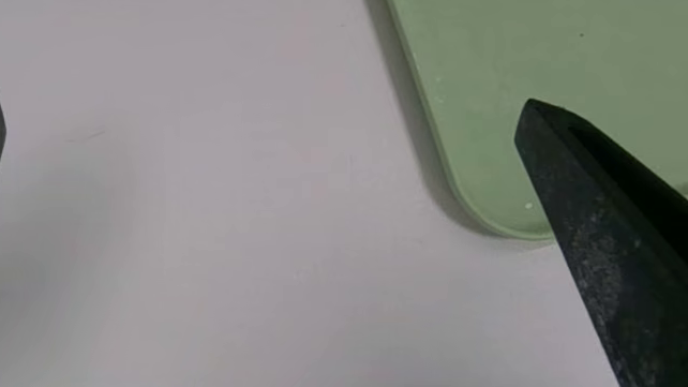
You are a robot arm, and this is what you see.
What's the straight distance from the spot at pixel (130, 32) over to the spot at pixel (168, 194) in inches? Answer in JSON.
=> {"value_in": 3.1}
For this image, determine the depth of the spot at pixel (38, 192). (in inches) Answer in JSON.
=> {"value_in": 11.3}
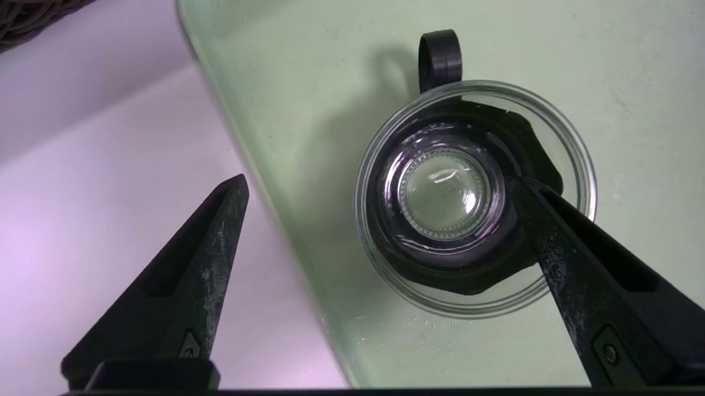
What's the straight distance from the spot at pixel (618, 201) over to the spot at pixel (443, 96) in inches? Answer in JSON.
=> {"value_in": 3.9}
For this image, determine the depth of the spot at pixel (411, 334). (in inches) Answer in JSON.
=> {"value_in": 6.5}
